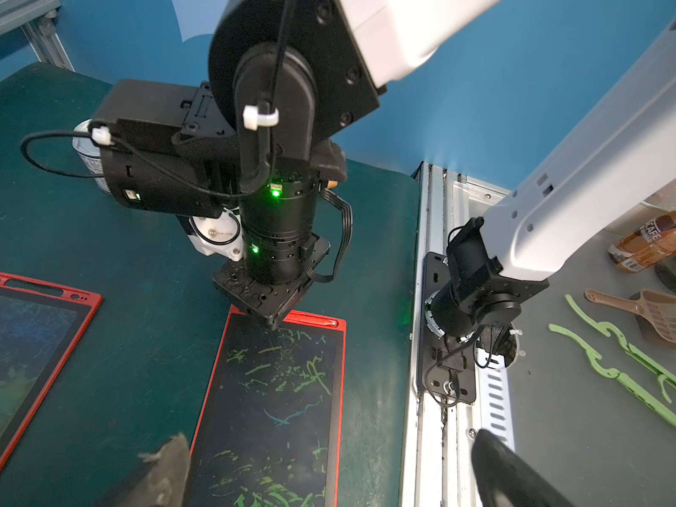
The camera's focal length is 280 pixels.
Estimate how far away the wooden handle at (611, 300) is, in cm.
42.0
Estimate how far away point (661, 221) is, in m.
0.45
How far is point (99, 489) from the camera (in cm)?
24.2
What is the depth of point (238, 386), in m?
0.30
